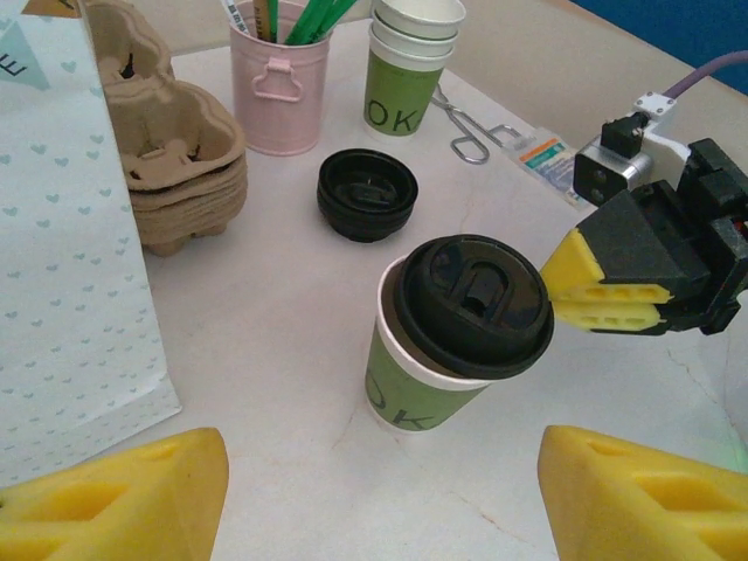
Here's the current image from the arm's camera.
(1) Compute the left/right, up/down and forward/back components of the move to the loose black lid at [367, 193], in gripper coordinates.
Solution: 0.4 inches to the left, 1.6 inches down, 13.7 inches forward
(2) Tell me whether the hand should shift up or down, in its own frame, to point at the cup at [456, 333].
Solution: down
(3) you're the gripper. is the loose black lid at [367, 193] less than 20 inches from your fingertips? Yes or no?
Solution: yes
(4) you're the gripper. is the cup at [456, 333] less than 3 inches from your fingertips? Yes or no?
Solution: no
